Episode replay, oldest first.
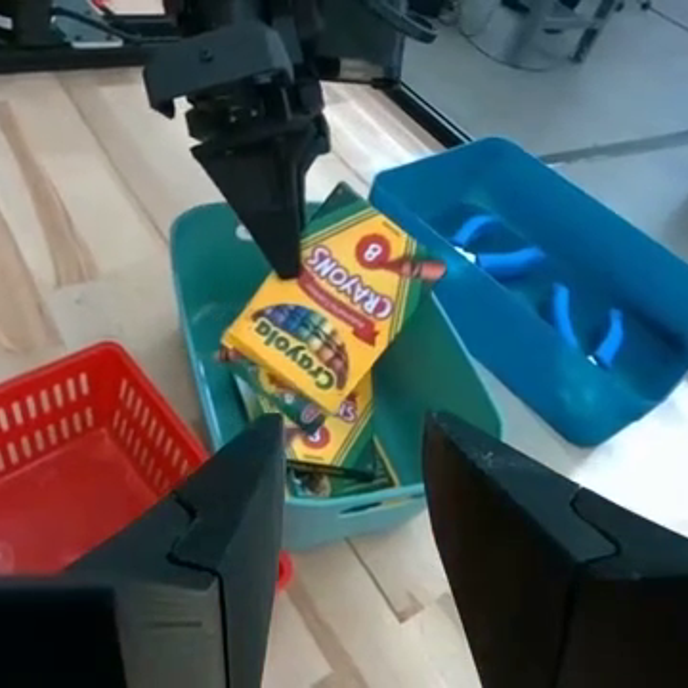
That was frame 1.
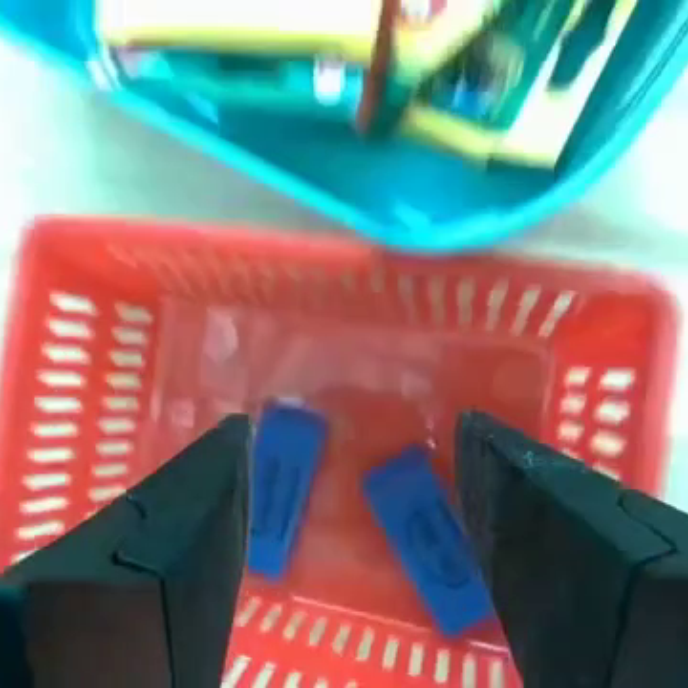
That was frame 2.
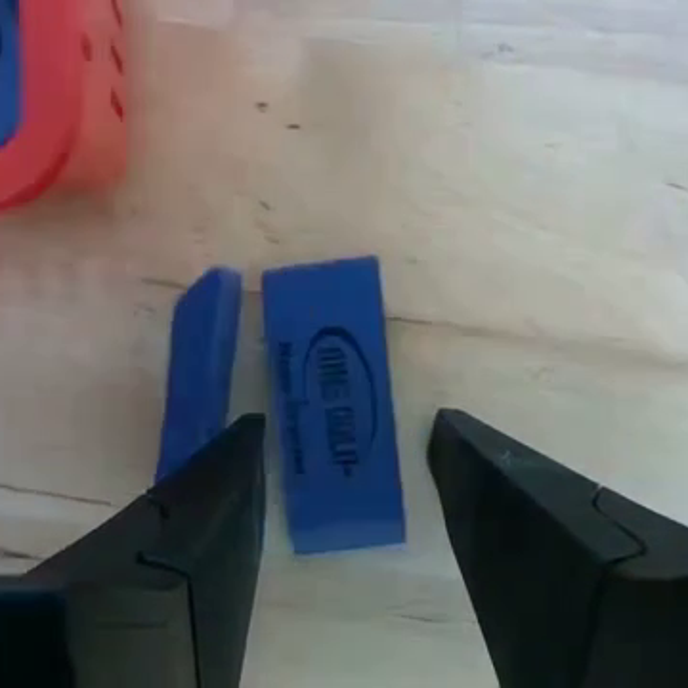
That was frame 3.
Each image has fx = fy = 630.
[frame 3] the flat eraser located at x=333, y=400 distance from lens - 10.4cm
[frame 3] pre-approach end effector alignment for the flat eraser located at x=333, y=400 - 0.6cm to the left, 1.0cm up
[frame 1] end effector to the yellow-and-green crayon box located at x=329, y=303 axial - 21.5cm
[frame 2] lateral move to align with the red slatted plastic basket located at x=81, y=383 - 7.6cm to the left
